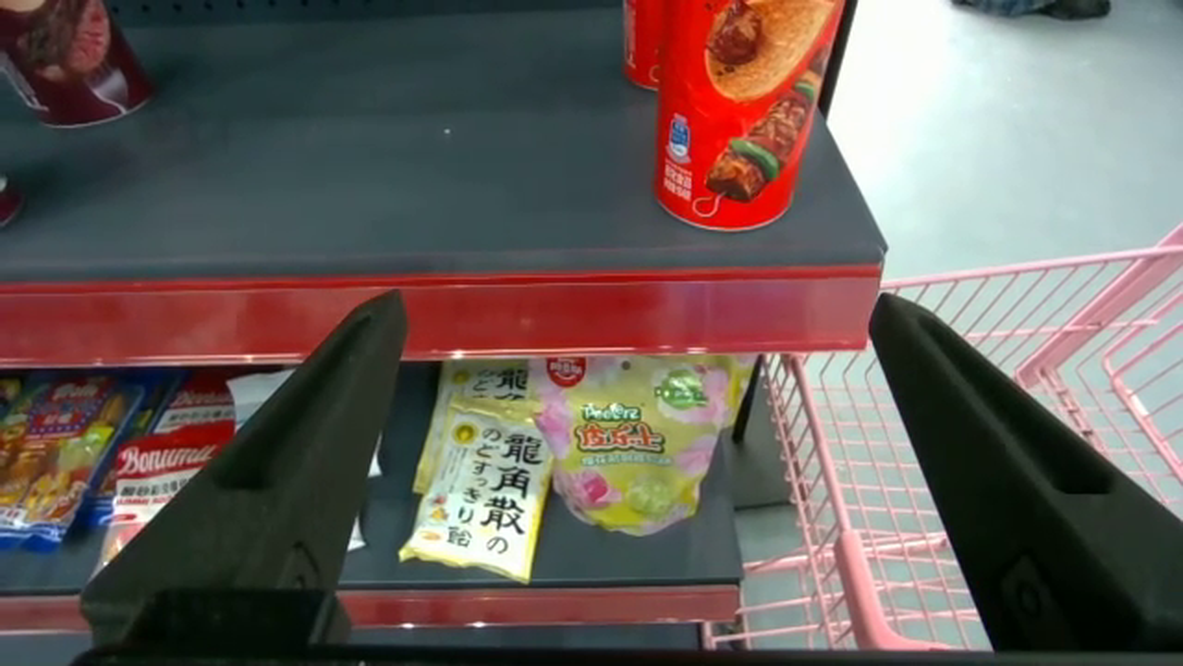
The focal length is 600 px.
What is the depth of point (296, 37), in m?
0.444
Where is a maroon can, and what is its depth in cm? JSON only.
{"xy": [67, 58], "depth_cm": 33.5}
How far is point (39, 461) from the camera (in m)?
0.635
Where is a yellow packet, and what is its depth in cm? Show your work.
Pixel: (483, 505)
Edge pixels: (464, 567), (498, 402)
Span in pixels = sqrt((498 - 464)^2 + (567 - 402)^2) = 168 px
Real span ≈ 18.2 cm
Depth = focal length * real span / span in pixels = 600 * 18.2 / 168 = 65.0 cm
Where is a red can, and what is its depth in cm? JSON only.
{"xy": [745, 54], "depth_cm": 22.2}
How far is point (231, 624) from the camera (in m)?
0.061
